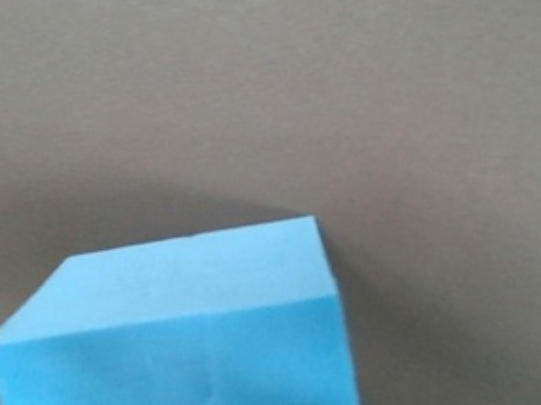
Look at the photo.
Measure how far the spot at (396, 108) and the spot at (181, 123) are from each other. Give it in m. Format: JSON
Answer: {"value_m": 0.051}
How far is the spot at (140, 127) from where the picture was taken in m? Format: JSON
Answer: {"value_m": 0.172}
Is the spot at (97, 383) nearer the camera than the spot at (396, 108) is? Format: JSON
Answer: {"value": true}
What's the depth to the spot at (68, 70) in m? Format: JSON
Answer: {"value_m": 0.169}
